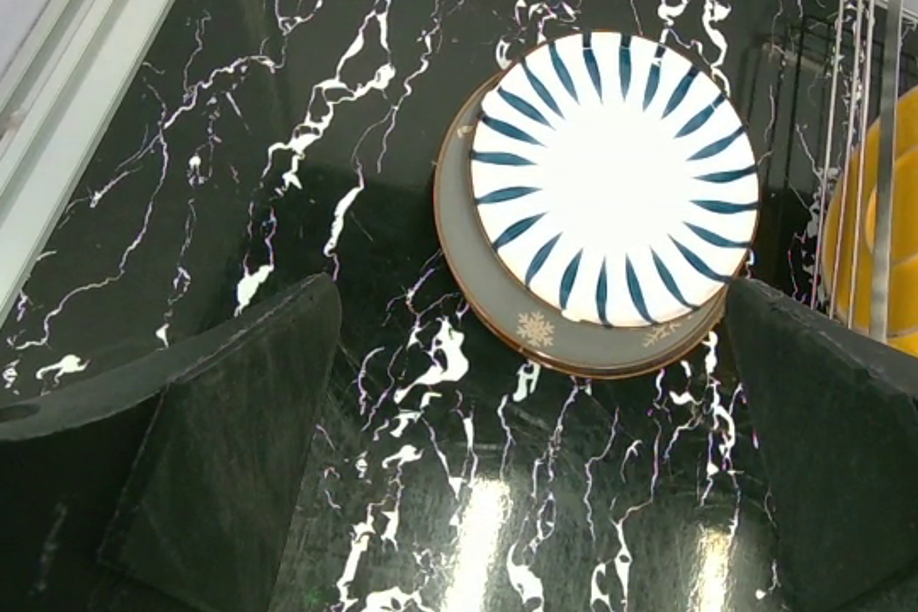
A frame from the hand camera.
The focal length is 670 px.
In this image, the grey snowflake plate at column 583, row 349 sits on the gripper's right.
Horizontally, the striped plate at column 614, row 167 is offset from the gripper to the right.
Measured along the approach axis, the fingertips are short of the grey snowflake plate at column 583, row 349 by 12 centimetres.
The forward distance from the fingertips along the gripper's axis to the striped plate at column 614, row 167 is 23 centimetres.
